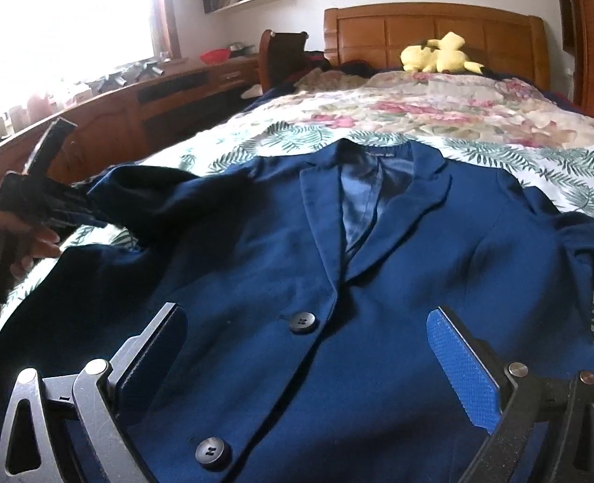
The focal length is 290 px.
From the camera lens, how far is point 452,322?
90mm

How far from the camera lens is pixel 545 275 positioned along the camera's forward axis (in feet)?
0.534

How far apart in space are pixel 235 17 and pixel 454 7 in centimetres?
166.7

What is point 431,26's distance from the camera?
4.079 ft

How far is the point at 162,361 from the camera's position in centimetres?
8.6

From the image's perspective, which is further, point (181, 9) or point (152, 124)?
point (181, 9)

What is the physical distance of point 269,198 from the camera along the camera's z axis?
37.7 cm

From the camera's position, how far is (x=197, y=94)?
1.393 metres

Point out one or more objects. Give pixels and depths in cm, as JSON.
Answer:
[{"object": "wooden desk", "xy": [127, 114], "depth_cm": 104.6}, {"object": "navy blue blazer", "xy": [362, 288], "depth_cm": 22.7}, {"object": "wooden headboard", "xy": [433, 29], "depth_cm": 124.4}, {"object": "yellow plush toy", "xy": [437, 55], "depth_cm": 120.3}]

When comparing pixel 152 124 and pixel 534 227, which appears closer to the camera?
pixel 534 227

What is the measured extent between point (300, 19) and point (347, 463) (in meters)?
2.287

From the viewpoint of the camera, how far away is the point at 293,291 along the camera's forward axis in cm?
22.6

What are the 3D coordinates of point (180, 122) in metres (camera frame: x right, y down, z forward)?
(-0.619, -0.613, 1.337)

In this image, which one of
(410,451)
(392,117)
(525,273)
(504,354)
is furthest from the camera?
(392,117)

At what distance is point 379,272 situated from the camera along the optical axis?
23.8 centimetres

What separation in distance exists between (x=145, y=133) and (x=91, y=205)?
1118mm

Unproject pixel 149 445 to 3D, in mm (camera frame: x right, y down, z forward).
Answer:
(-85, 118, 119)

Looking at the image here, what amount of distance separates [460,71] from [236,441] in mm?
1693
